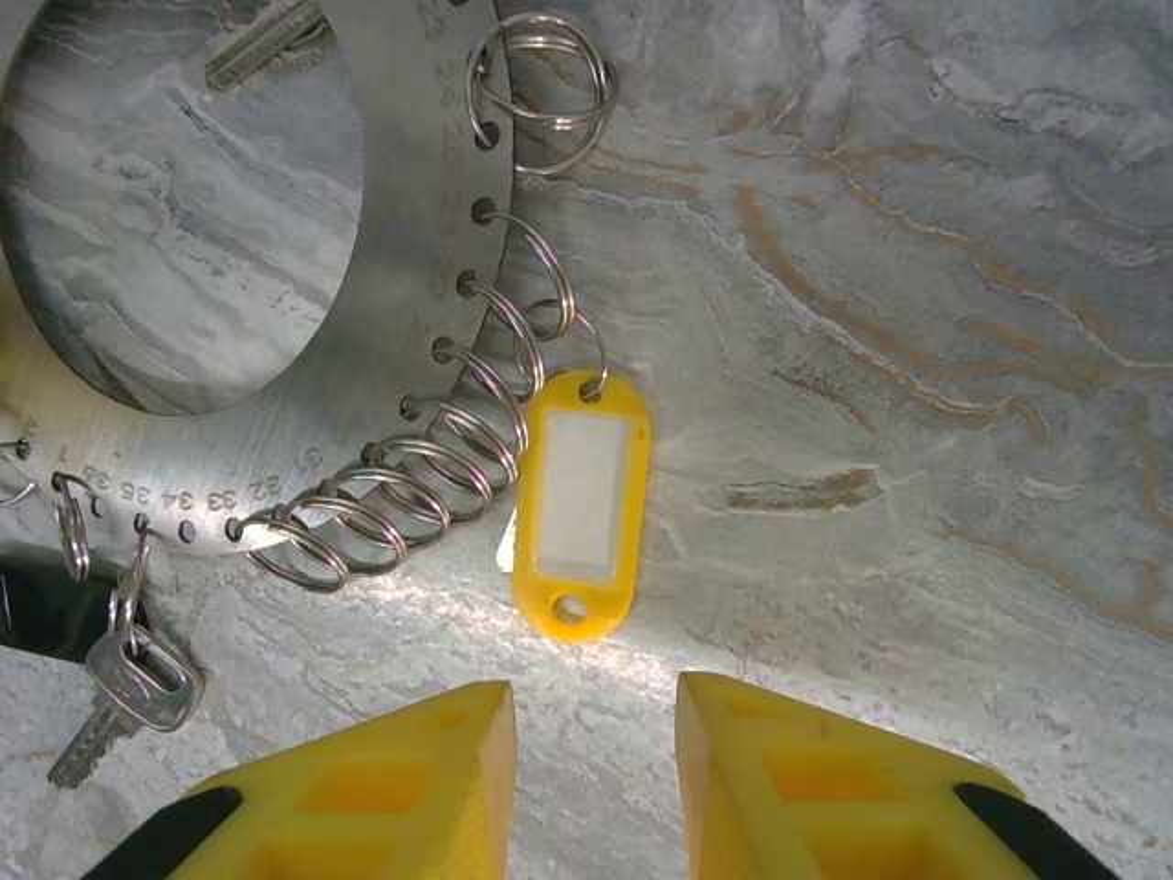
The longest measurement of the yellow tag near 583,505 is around 4.7 cm.
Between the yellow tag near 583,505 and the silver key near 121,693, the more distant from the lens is the silver key.
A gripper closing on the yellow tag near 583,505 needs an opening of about 2.2 cm.
